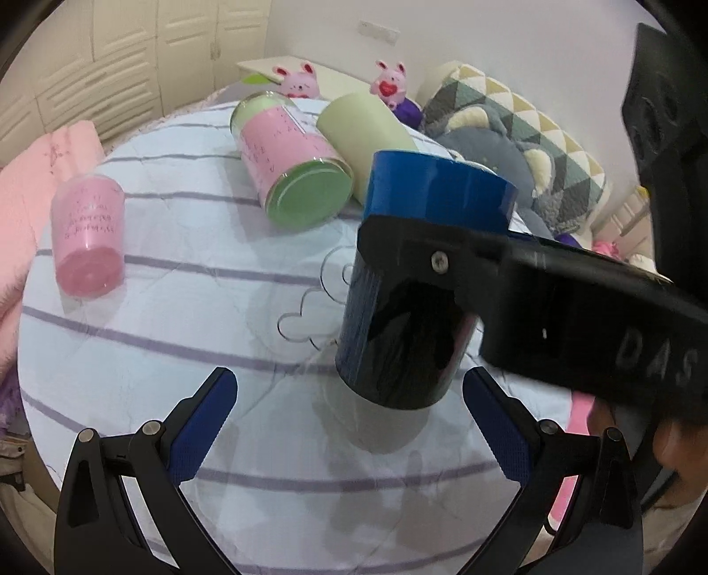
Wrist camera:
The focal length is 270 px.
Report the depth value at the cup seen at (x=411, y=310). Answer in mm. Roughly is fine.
Around 90 millimetres.
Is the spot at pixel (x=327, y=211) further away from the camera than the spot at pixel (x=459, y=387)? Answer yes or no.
Yes.
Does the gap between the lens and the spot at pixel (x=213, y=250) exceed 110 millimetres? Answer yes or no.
Yes.
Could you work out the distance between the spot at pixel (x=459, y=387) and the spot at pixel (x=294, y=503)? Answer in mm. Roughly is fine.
Around 124 millimetres.
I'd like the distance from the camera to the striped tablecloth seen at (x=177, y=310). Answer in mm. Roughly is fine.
Around 148 millimetres.
